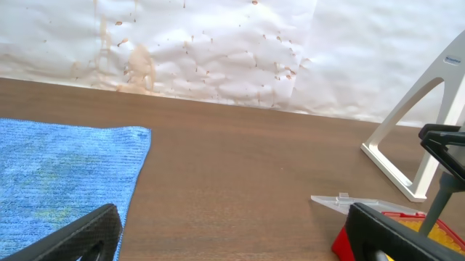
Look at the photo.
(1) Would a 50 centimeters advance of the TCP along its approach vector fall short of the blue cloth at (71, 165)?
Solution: no
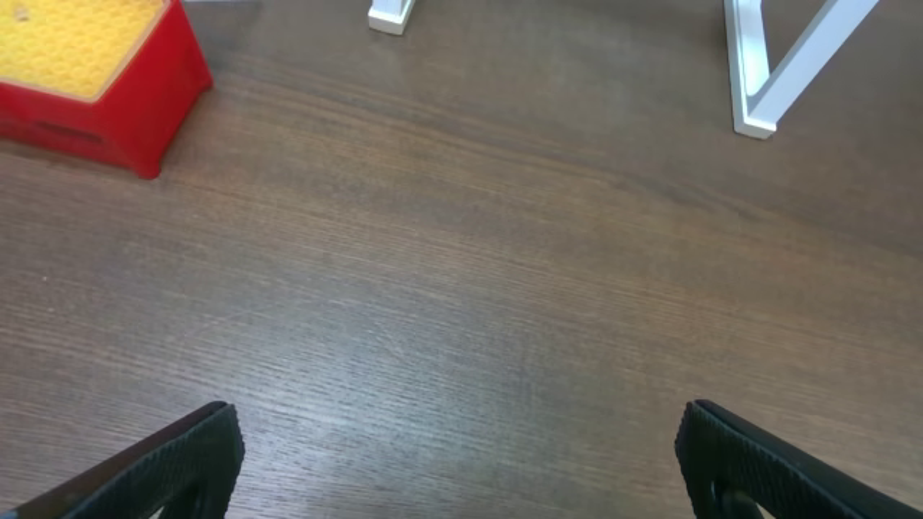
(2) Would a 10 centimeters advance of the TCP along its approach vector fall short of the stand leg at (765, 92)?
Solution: yes
